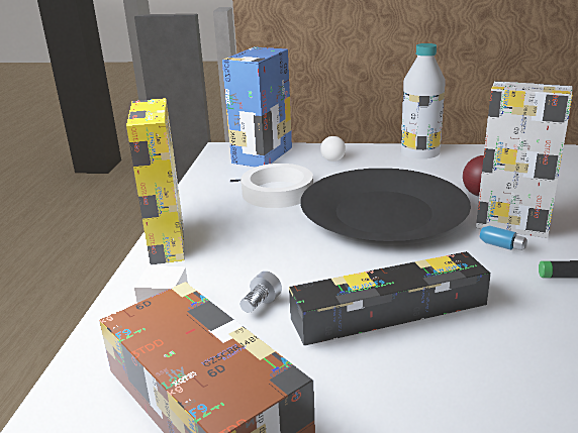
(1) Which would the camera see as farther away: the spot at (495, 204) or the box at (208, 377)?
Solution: spot at (495, 204)
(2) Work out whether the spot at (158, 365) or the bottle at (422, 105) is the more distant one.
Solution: bottle at (422, 105)
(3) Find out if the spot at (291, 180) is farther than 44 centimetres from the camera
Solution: yes
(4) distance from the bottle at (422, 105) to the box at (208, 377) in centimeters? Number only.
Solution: 61.1
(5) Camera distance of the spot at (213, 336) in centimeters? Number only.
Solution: 48.2
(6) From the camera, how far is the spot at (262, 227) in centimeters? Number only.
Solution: 76.7
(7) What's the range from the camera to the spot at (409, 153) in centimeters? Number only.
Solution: 95.6
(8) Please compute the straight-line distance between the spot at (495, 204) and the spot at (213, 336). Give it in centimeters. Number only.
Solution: 40.3
